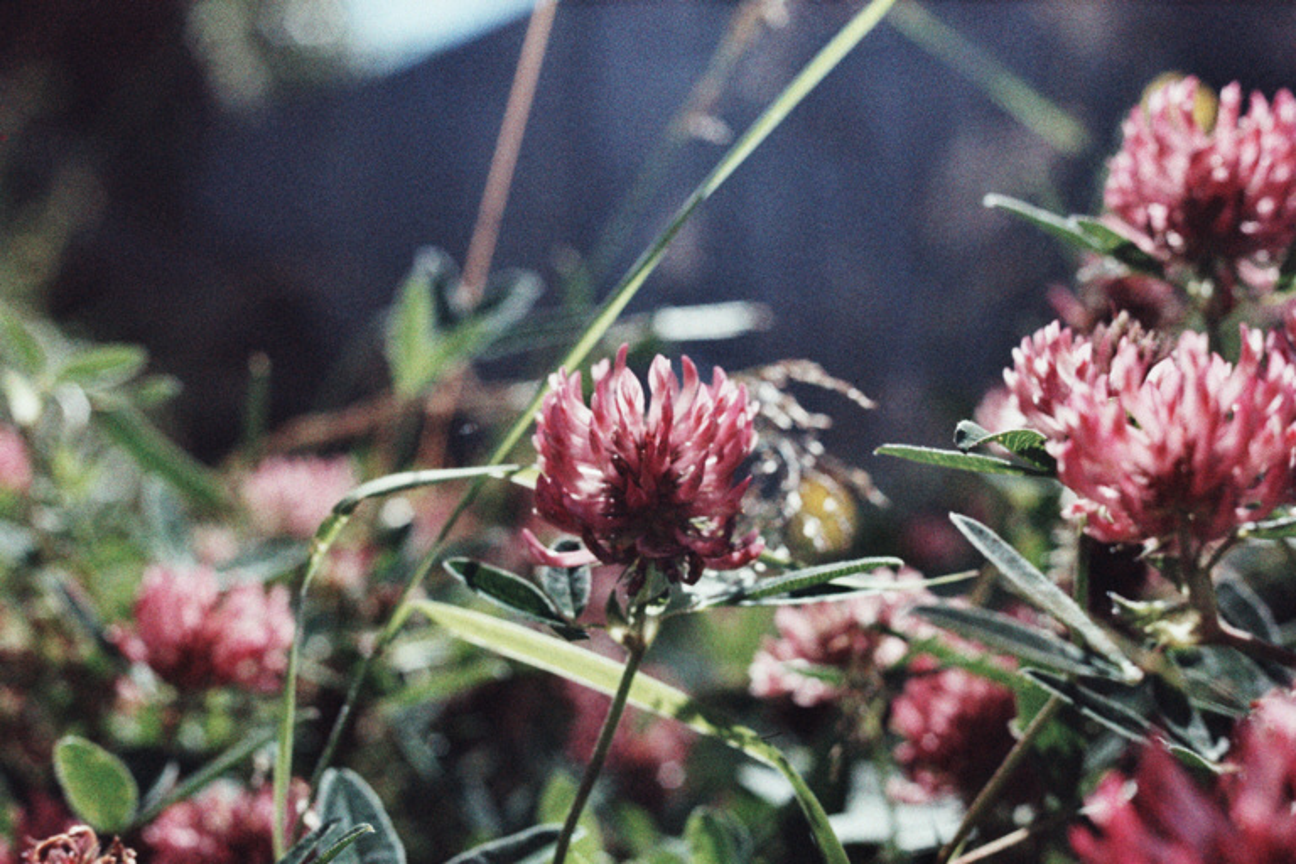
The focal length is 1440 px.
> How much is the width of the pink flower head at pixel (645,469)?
2.9 centimeters
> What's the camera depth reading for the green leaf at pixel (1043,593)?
17.2 centimeters
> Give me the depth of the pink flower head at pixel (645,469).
17.8 centimeters
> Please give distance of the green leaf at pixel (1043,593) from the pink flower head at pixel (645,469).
5.0 centimeters
